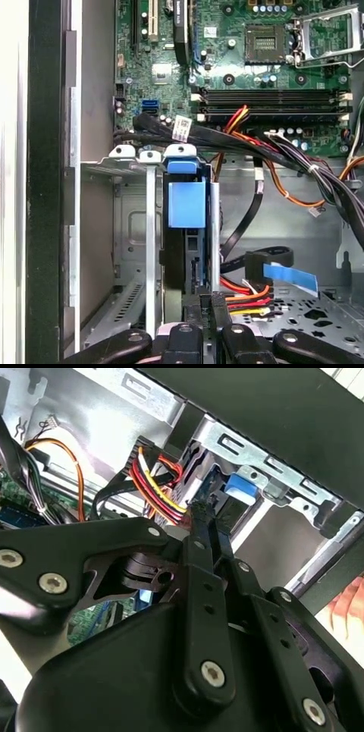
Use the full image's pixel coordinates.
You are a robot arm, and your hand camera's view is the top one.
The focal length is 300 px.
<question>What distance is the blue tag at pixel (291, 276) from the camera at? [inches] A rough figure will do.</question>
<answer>roughly 5 in</answer>
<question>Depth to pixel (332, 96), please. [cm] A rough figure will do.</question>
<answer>roughly 30 cm</answer>
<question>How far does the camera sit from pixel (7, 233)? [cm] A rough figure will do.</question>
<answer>roughly 34 cm</answer>
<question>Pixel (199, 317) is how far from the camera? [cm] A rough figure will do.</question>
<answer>roughly 13 cm</answer>
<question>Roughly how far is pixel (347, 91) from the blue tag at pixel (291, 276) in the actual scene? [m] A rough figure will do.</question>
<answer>roughly 0.25 m</answer>
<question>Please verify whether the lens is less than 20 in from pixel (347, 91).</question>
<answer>yes</answer>
